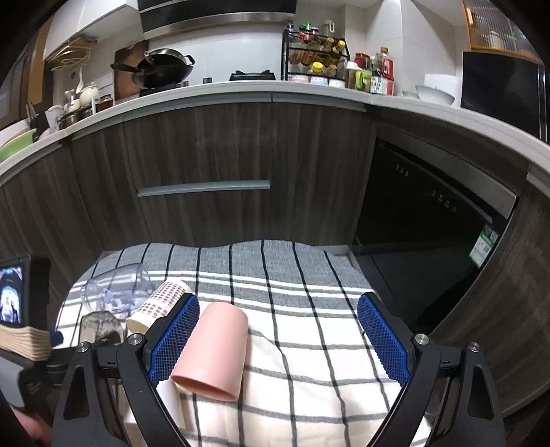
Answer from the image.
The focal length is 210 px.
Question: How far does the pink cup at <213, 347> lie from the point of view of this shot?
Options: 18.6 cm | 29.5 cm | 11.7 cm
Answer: 18.6 cm

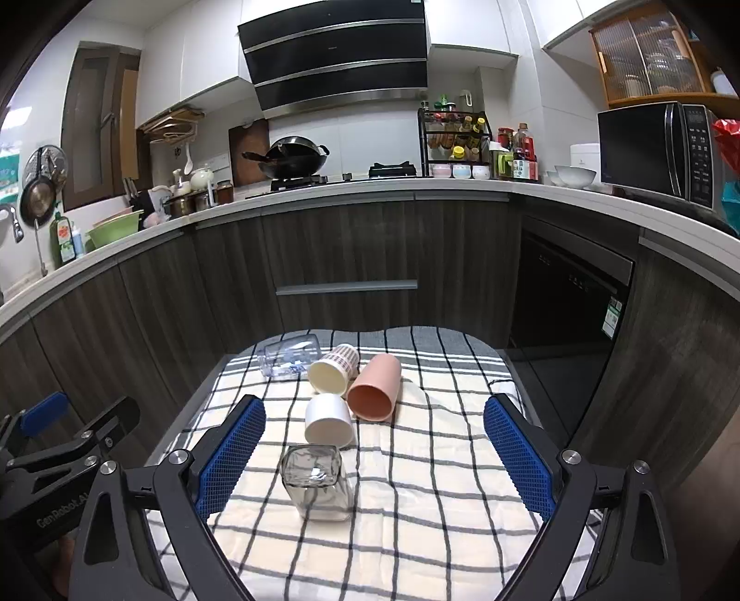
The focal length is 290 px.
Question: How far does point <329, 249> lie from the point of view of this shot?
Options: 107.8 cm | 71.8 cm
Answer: 107.8 cm

